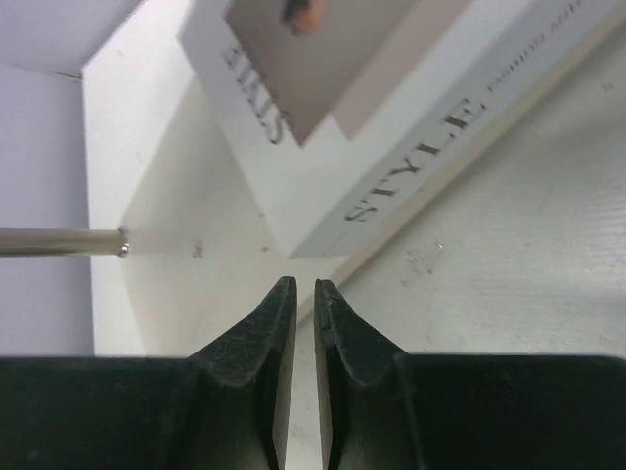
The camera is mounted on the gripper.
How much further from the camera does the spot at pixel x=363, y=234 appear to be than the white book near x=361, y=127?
about 3.9 cm
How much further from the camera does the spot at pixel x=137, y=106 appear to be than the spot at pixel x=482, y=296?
about 31.2 cm
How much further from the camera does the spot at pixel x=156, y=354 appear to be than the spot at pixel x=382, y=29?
about 21.2 cm
